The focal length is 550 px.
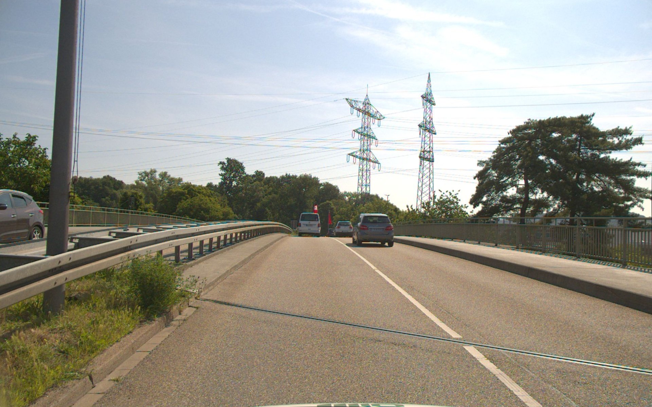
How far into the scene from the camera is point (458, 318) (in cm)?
754

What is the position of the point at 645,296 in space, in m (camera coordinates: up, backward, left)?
(-1.46, -8.74, -5.01)

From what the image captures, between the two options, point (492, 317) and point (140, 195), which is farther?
point (140, 195)

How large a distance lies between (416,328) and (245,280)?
4.91 meters

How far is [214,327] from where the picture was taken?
6.61 meters

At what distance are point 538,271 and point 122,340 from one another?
1012 centimetres

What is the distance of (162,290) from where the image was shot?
259 inches

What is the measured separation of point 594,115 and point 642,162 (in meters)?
4.27

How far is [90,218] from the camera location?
34.1 meters

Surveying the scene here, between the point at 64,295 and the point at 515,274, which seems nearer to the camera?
the point at 64,295

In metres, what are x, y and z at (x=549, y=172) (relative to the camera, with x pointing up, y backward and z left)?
(1.78, -36.46, -14.53)

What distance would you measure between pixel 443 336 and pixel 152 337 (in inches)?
129

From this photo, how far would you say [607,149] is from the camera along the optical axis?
36.7 metres

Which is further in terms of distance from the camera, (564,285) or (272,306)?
(564,285)

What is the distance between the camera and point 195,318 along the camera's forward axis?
7134 millimetres

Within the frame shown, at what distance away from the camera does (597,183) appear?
38.3 m

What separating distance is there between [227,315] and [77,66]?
342 cm

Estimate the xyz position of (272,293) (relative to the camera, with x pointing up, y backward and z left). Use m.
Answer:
(-1.51, -9.32, 0.99)

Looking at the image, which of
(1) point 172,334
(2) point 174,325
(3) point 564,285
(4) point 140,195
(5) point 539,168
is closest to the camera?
(1) point 172,334

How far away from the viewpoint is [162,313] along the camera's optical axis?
6710 millimetres

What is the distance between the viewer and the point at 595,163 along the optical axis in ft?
118

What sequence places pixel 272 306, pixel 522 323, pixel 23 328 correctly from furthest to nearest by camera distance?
1. pixel 272 306
2. pixel 522 323
3. pixel 23 328

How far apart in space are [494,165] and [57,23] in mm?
34633
